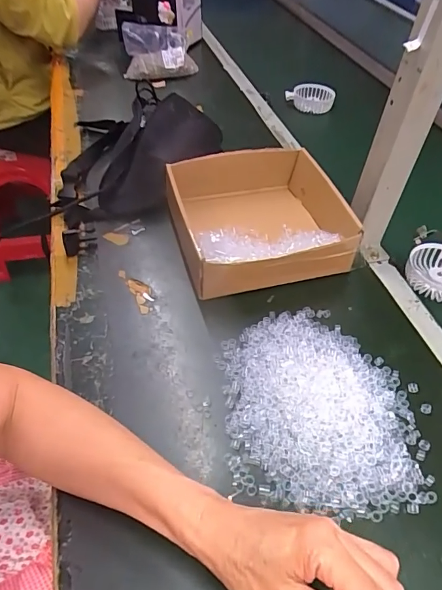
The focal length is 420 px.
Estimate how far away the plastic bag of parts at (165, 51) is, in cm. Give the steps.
Edges: (126, 69), (198, 70)
Physical span ≈ 16.4 cm
Span in the image = √((198 − 126)² + (70 − 69)²) = 72 px
Depth = focal length × physical span / span in the image = 420 × 16.4 / 72 = 95.7 cm
